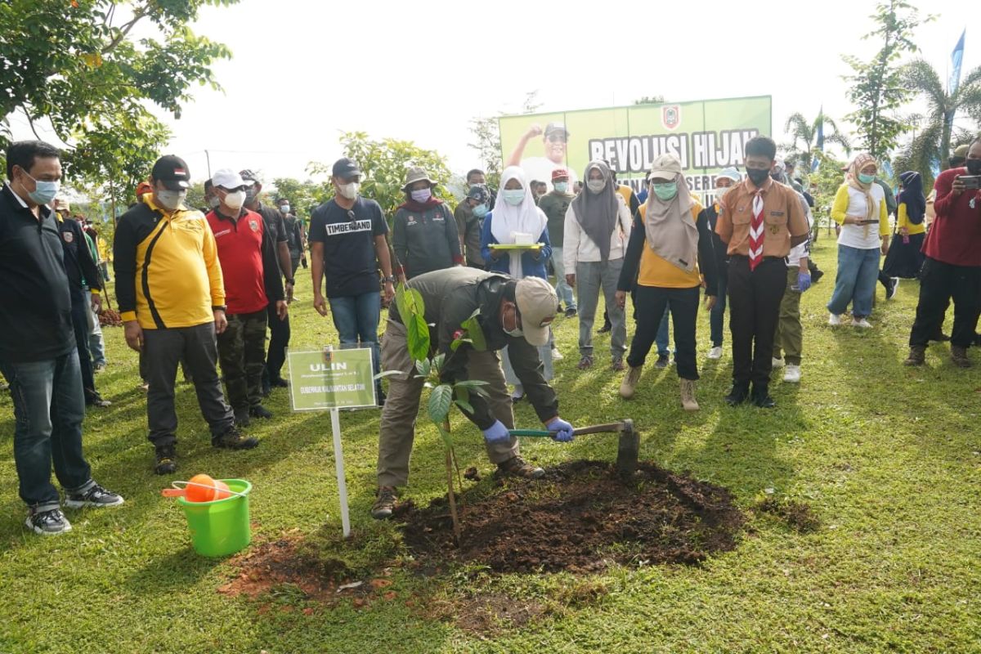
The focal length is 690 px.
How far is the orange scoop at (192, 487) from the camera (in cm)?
370.1
